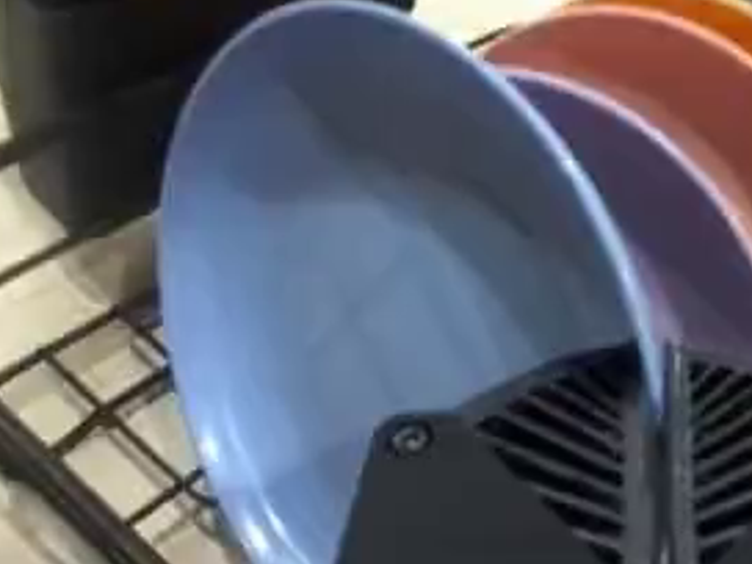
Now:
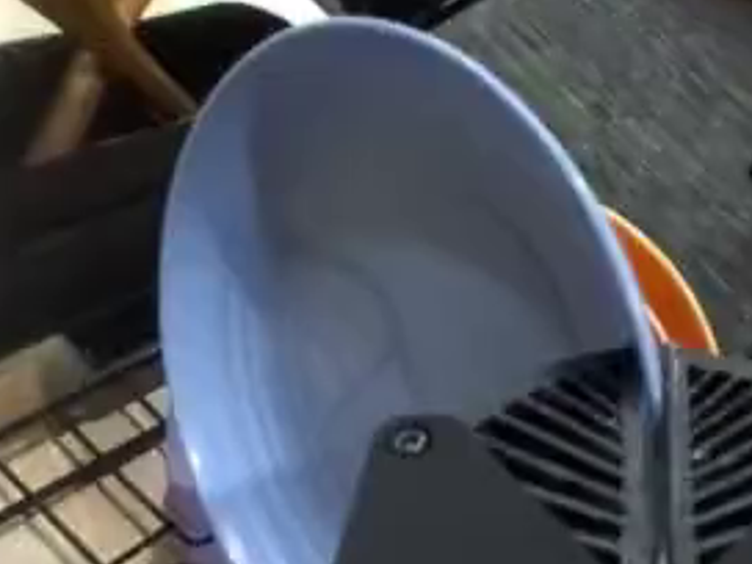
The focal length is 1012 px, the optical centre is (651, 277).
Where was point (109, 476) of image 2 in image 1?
hidden
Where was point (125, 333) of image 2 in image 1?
hidden
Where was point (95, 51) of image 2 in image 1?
out of view
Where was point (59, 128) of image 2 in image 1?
out of view
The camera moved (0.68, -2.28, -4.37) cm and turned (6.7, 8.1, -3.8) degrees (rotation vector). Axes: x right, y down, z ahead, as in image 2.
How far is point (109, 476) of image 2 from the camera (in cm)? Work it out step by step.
In image 1: hidden, so can't triangulate
Depth by eye: about 39.1 cm
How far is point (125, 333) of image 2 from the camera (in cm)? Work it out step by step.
In image 1: hidden, so can't triangulate
Depth by eye: about 39.7 cm
